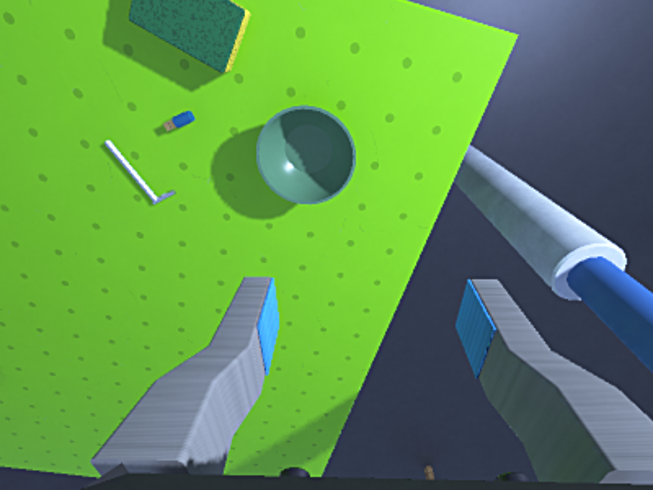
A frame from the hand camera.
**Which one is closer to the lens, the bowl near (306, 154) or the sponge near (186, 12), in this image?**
The sponge

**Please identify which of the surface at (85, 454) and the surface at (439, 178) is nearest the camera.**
The surface at (439, 178)

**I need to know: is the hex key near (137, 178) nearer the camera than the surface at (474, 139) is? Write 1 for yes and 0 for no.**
1

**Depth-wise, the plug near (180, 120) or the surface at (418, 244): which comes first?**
The plug near (180, 120)

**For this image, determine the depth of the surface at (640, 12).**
Approximately 826 mm

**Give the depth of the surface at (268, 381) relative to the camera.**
Approximately 561 mm

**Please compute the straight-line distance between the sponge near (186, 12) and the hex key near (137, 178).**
Approximately 185 mm

